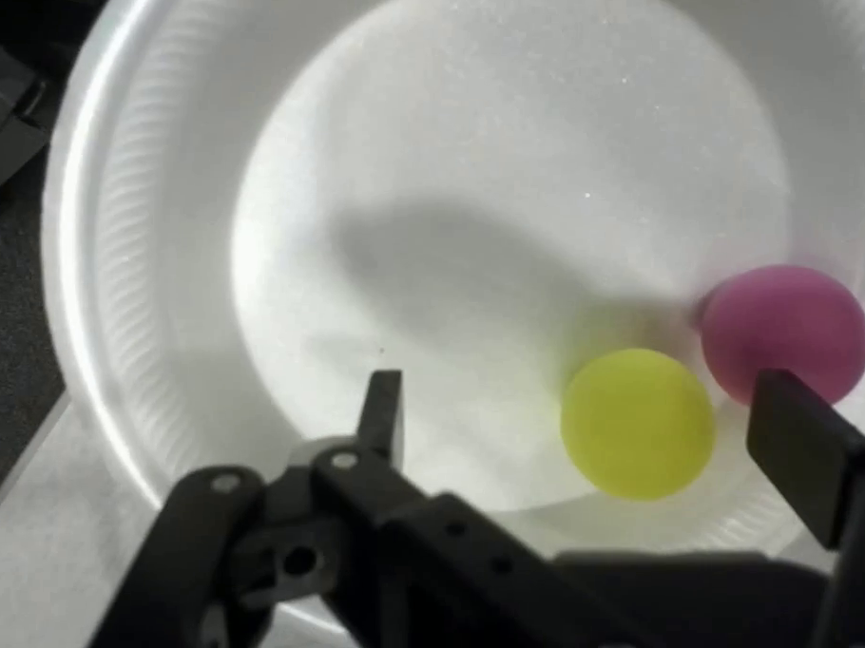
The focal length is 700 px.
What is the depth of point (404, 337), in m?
0.197
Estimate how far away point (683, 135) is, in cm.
18.4
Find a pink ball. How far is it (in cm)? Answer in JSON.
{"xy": [791, 330], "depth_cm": 17.7}
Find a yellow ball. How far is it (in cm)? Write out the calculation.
Location: (637, 424)
Endpoints: (560, 424), (715, 424)
Span in pixels = 715 - 560 = 155 px
True span ≈ 4.0 cm
Depth = focal length × true span / span in pixels = 700 × 4.0 / 155 = 18.1 cm
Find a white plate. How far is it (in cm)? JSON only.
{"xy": [495, 116], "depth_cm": 17.7}
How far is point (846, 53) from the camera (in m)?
0.163
